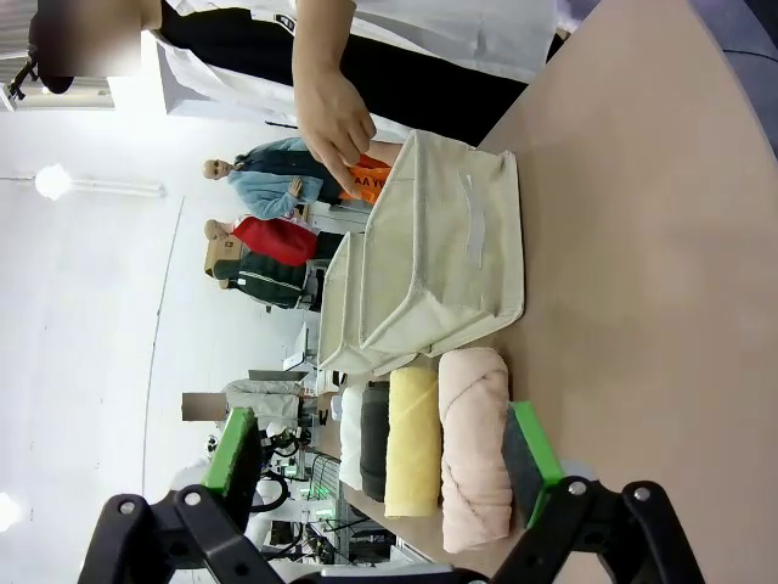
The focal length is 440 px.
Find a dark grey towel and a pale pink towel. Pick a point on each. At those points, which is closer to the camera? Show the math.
Dark grey towel: at (373, 420), depth ≈ 74.6 cm
Pale pink towel: at (474, 374), depth ≈ 44.4 cm
Compare the depths: 44.4 < 74.6
Closer to the camera: pale pink towel
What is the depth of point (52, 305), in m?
3.756
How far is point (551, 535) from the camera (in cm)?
8.6
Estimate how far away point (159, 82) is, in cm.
316.5
